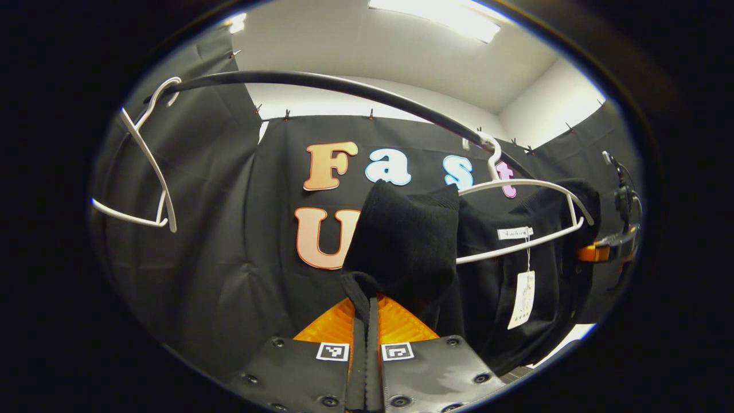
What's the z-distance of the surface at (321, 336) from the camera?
0.073 m

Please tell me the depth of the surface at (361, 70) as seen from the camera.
1.449 m

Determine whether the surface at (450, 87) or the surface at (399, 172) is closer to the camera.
The surface at (399, 172)

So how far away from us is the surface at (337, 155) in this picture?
0.907 m

